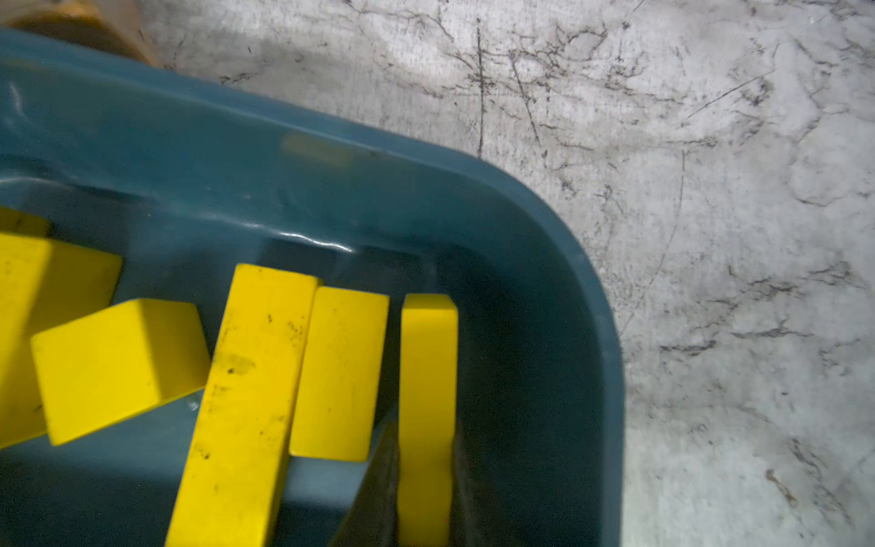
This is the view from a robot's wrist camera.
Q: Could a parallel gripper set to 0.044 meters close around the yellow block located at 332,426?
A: yep
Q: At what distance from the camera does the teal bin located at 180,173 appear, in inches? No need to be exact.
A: approx. 4 inches
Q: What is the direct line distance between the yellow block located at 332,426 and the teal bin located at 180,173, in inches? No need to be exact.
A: approx. 4 inches
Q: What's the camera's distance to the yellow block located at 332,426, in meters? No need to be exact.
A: approx. 0.10 meters
